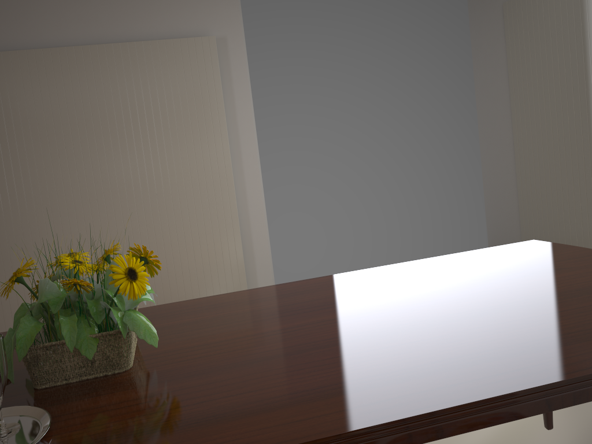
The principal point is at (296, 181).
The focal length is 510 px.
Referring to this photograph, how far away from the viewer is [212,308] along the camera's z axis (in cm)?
125

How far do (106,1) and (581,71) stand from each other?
3.15 metres

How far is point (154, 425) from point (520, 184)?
3598 millimetres

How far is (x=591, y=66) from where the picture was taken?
3.01 metres

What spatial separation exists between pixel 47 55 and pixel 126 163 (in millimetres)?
895

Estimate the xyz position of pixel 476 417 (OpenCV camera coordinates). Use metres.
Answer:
(0.25, 0.33, 0.71)

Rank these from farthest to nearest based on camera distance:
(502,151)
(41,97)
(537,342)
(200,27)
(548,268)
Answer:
(502,151), (200,27), (41,97), (548,268), (537,342)

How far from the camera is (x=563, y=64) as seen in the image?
321 cm

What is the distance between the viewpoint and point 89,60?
3527 millimetres

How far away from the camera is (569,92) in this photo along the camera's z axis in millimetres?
3198

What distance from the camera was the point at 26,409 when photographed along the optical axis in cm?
83

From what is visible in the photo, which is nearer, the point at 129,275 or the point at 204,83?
the point at 129,275

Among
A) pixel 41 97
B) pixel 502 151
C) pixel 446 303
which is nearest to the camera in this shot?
pixel 446 303

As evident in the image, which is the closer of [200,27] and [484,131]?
[200,27]

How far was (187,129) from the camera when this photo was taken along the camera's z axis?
3.69 metres

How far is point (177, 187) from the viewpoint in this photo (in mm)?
3700

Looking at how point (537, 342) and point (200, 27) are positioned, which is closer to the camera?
point (537, 342)

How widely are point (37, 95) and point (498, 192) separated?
11.5 ft

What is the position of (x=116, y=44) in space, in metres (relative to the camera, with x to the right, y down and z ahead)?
(-1.25, -0.95, 3.56)

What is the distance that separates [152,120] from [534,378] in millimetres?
3273

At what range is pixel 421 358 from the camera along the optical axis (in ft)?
2.82

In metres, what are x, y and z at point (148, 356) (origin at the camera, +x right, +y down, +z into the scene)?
(-0.29, 0.34, 1.00)

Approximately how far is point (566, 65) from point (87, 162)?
322 cm
